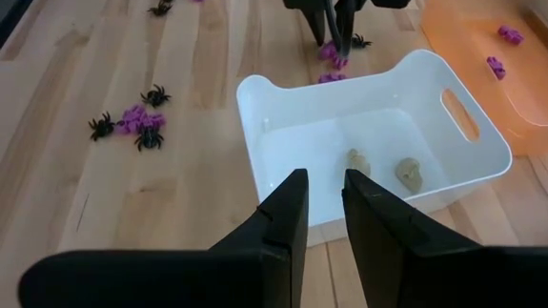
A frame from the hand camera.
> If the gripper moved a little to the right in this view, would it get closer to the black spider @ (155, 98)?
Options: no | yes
no
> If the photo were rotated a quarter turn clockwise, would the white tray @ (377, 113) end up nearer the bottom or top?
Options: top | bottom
bottom
